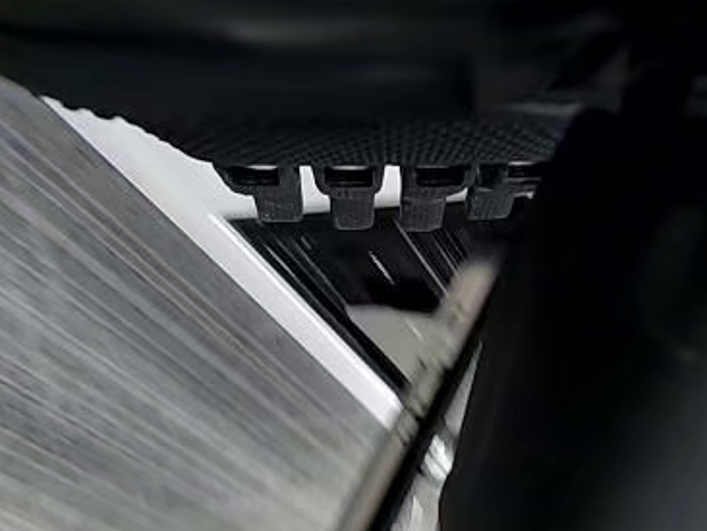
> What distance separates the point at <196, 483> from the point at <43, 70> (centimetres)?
~79.0 centimeters
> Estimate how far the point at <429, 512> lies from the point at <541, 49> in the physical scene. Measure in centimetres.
~34.4 centimeters
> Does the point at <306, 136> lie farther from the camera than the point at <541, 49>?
yes
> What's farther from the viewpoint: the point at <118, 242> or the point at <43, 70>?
the point at <118, 242>
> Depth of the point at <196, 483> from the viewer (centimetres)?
~76.5 centimeters
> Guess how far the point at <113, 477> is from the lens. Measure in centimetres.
~68.7 centimeters
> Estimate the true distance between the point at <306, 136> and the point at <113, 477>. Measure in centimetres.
~72.9 centimeters
